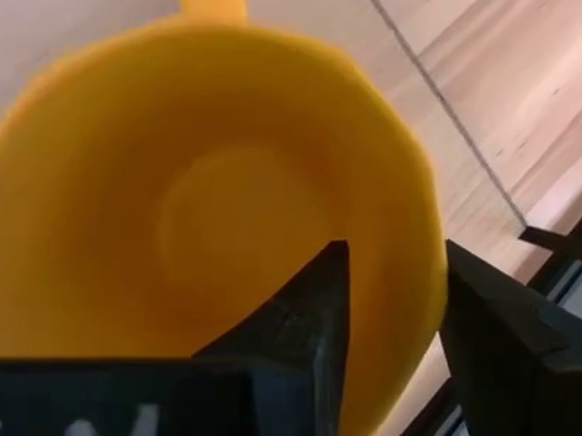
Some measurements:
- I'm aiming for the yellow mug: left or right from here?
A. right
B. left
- B
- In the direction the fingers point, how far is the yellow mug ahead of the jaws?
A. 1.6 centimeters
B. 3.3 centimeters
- B
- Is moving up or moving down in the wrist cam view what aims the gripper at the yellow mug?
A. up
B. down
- A
